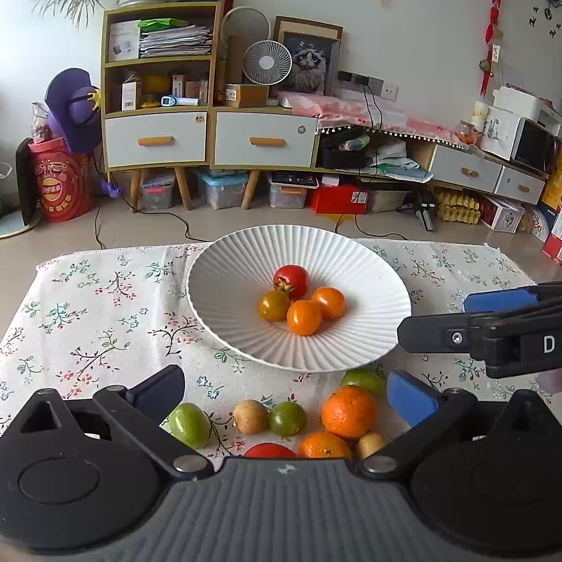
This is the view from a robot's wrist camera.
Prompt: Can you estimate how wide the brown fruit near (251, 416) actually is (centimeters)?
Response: ~2.5 cm.

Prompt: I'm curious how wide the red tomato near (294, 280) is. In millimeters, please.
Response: ~35 mm.

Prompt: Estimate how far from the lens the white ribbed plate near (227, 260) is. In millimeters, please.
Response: ~323 mm.

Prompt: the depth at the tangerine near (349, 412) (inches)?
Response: ~8.0 in.

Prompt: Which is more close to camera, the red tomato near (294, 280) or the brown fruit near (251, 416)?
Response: The brown fruit.

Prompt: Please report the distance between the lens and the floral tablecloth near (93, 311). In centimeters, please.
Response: ~28.6 cm.

